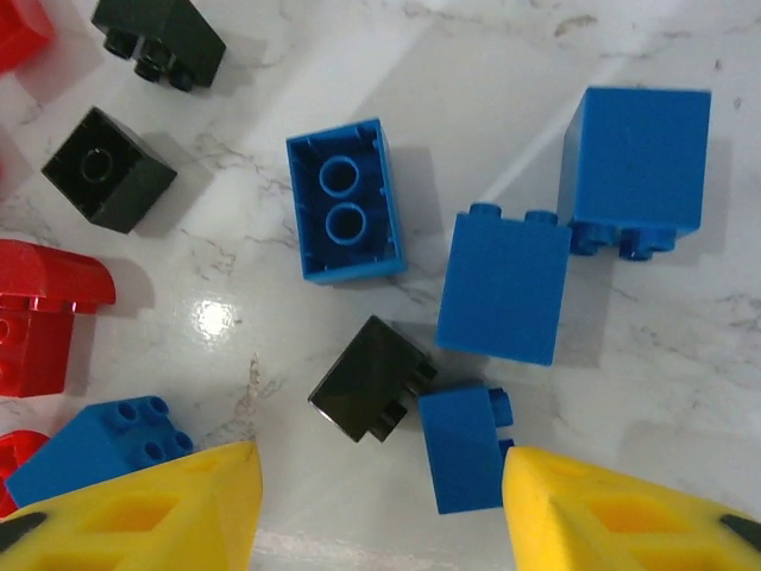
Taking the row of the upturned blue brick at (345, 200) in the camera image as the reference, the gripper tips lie below it.
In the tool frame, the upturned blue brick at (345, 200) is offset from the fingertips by 0.01 m left, 0.03 m up and 0.08 m forward.
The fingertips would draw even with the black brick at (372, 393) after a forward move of 0.04 m.
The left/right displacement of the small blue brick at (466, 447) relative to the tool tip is 0.02 m right.
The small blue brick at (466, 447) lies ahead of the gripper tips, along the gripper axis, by 0.03 m.
